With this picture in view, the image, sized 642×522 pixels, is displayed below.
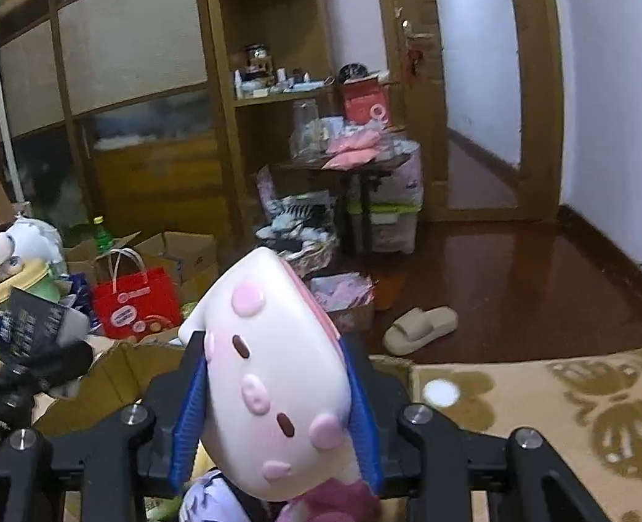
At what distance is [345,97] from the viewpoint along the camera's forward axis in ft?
4.97

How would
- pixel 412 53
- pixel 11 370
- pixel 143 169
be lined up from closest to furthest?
1. pixel 11 370
2. pixel 143 169
3. pixel 412 53

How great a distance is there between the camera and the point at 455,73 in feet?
5.25

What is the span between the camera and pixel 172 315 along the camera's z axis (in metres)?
1.01

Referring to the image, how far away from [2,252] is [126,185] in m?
0.78

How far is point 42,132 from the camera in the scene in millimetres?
1303

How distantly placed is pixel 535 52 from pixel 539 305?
1.21 metres

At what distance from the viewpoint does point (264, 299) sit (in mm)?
109

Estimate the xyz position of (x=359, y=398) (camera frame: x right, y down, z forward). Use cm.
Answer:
(1.0, 3.3, 8.8)

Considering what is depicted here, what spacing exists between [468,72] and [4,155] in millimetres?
2310

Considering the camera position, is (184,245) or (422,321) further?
(184,245)

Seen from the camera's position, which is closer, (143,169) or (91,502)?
(91,502)

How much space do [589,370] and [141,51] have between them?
1475 mm

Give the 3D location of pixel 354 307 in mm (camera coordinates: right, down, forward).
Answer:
(99, 136, 1115)

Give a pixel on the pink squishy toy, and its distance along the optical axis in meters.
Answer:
[271,378], 0.099 meters

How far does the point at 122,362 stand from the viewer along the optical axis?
287mm

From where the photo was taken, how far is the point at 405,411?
0.08 metres

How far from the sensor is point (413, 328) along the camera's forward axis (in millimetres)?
1043
